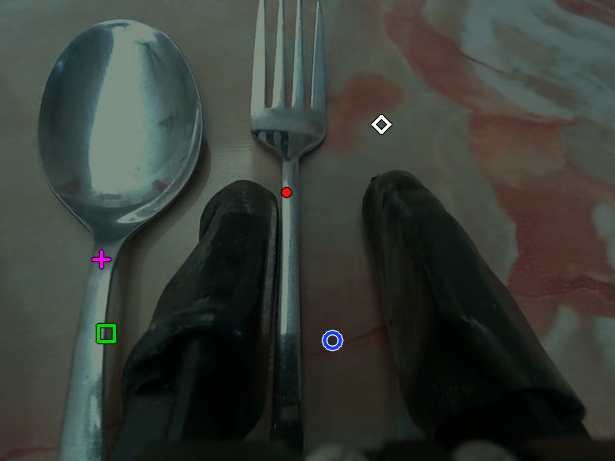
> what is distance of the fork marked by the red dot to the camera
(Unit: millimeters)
103
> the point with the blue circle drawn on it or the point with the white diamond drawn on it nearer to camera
point with the blue circle drawn on it
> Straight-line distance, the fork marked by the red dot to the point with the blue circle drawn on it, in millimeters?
40
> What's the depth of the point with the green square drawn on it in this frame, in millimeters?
82
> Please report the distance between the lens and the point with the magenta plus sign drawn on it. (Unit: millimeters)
89
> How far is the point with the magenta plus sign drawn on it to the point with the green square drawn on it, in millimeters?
17
